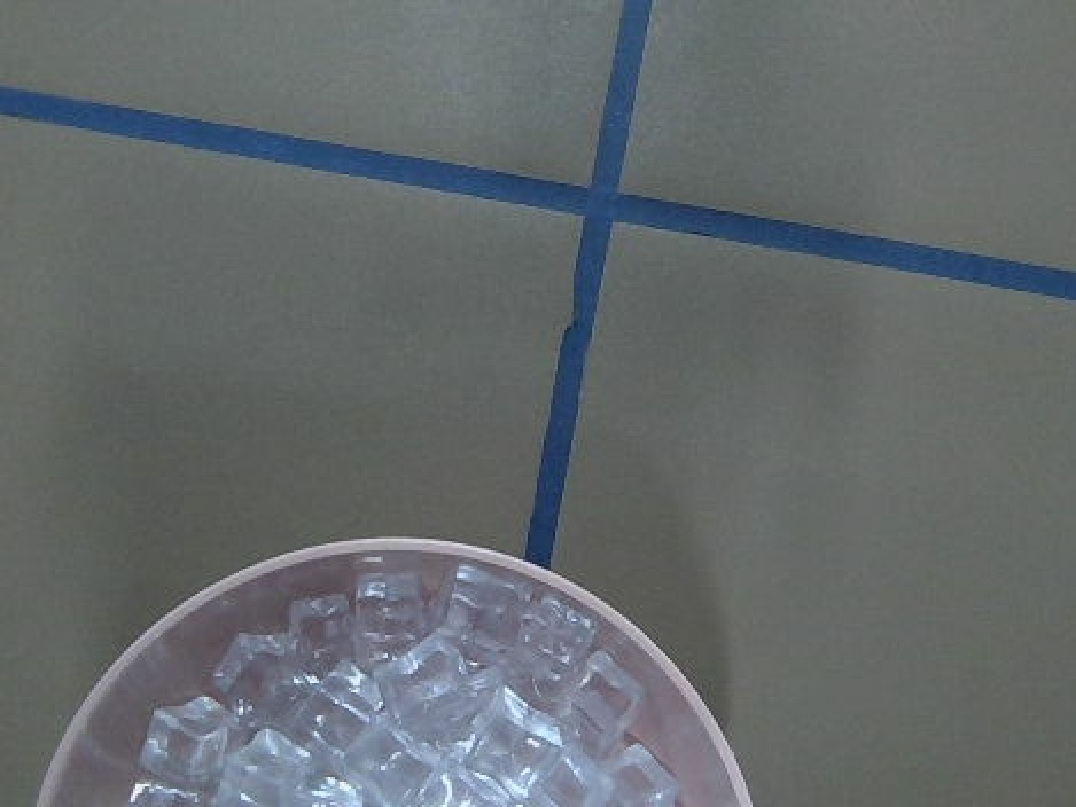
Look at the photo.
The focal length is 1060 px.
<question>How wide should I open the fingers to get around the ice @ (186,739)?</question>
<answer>2.3 centimeters</answer>
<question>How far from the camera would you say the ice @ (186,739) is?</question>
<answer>33.0 centimeters</answer>
